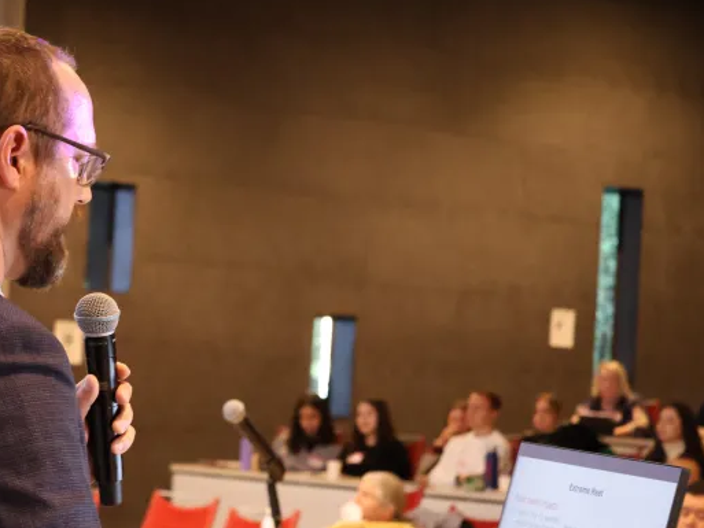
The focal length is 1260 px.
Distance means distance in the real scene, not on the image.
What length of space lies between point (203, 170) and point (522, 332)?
140 inches

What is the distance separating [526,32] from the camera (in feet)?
41.8

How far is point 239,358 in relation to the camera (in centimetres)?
1144

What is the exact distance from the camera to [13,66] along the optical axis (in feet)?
3.92

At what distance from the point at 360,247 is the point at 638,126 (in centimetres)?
331

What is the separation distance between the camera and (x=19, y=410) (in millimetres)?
1056

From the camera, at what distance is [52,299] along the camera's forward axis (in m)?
10.6

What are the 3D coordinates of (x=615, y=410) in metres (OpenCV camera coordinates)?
(2.17, 1.21, 10.41)

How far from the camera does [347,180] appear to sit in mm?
12011

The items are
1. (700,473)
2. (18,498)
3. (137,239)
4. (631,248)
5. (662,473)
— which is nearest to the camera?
(18,498)

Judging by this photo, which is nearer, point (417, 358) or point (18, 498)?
point (18, 498)

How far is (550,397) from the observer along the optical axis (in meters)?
10.7

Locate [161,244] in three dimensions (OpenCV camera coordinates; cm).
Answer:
(-171, -17, 1124)

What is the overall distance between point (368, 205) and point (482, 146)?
1.36 meters

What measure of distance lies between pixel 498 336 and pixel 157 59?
4.23 meters

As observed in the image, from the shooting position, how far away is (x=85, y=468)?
112cm

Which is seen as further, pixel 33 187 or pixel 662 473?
pixel 662 473

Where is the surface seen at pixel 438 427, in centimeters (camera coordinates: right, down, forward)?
(83, 158, 1215)

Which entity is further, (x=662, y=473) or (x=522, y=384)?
(x=522, y=384)

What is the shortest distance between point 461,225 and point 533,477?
1048 cm

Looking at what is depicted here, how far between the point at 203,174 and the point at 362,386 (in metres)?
2.49

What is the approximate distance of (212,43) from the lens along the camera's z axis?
11534 mm

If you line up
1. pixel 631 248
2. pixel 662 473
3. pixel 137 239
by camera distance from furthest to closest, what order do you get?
pixel 631 248 → pixel 137 239 → pixel 662 473
